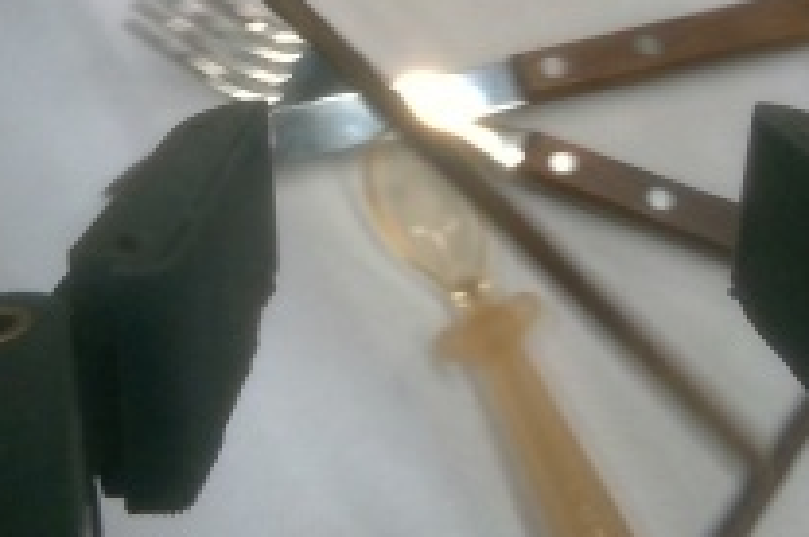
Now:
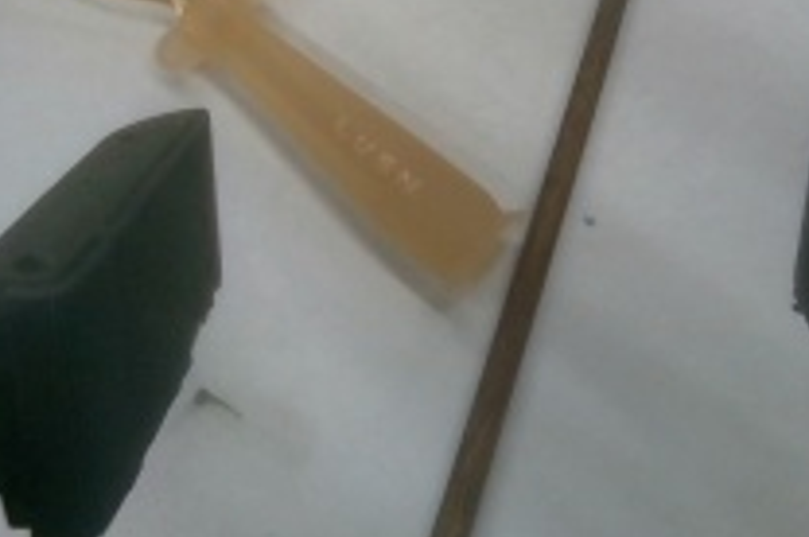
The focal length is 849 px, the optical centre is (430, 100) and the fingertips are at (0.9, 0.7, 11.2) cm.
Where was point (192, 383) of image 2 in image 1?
out of view
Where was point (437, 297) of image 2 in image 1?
out of view
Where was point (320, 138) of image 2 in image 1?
[551, 489]
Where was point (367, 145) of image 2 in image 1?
[588, 516]
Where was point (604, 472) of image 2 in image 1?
out of view
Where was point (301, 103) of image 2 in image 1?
[542, 448]
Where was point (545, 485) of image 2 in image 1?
out of view
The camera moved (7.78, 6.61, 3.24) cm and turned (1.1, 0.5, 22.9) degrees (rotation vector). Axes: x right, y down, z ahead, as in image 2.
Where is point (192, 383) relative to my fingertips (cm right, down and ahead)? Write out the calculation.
Same point in image 1: out of view, so can't triangulate
Depth ~ 15.4 cm
Right of the camera = (x - centre x) * depth / focal length = (192 - 430) * 15.4 / 849 = -4.3 cm
Down from the camera = (y - centre y) * depth / focal length = (383 - 100) * 15.4 / 849 = 5.1 cm
From the fingertips = (right, down, depth) - fingertips = (-4.3, 5.1, 15.4) - (0.9, 0.7, 11.2) = (-5.2, 4.4, 4.2) cm
Between the fingers? no
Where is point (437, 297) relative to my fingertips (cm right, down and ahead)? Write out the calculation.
Same point in image 1: out of view, so can't triangulate
Depth ~ 15.7 cm
Right of the camera = (x - centre x) * depth / focal length = (437 - 430) * 15.7 / 849 = 0.1 cm
Down from the camera = (y - centre y) * depth / focal length = (297 - 100) * 15.7 / 849 = 3.6 cm
From the fingertips = (right, down, depth) - fingertips = (0.1, 3.6, 15.7) - (0.9, 0.7, 11.2) = (-0.8, 2.9, 4.5) cm
Between the fingers? no
